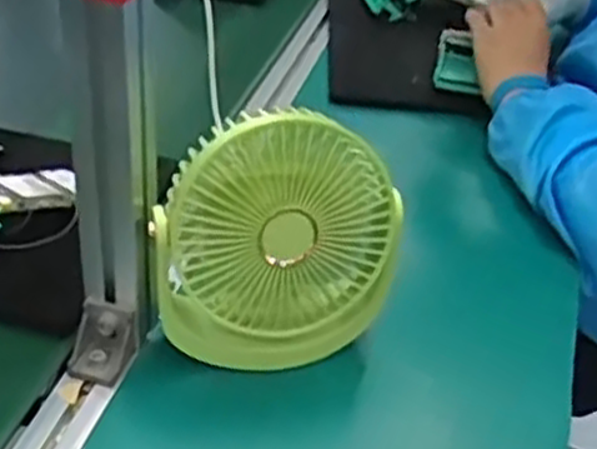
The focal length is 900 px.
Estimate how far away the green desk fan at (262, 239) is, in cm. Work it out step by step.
Endpoints: (276, 110), (276, 371)
Physical size: about 16.8 cm
Apparent size = 371 - 110 = 261 px
Distance from the camera = focal length * physical size / apparent size = 900 * 16.8 / 261 = 57.9 cm
